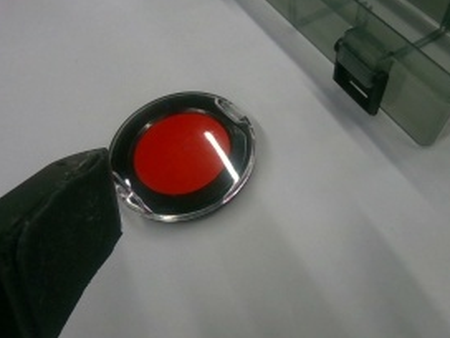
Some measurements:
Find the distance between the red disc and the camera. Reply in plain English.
Close to 0.151 m.
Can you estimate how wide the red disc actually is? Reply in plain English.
I'd put it at 0.039 m.
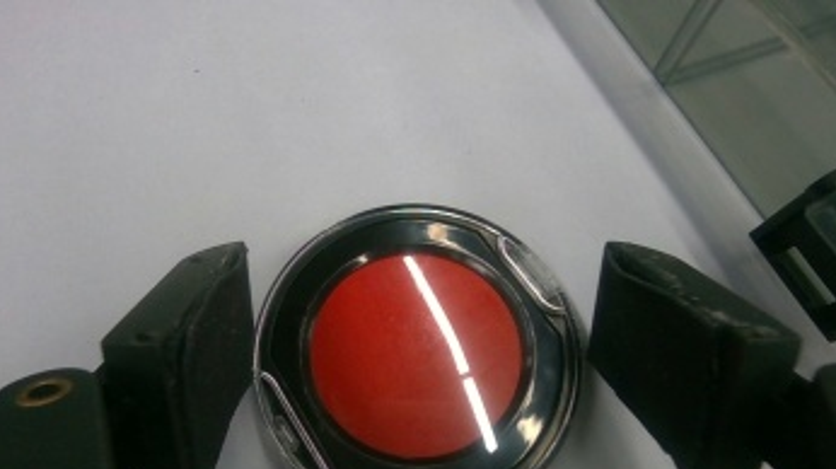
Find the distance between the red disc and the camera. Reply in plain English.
Close to 0.090 m.
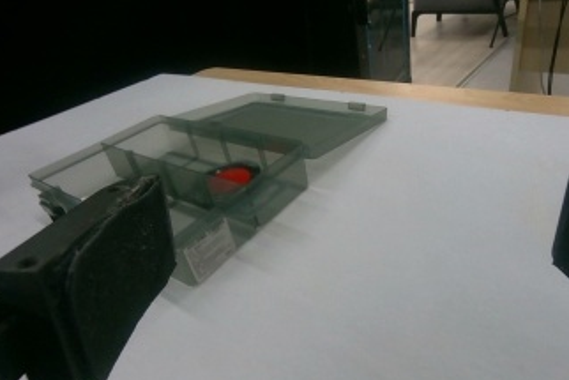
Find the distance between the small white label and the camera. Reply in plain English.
Close to 0.247 m.
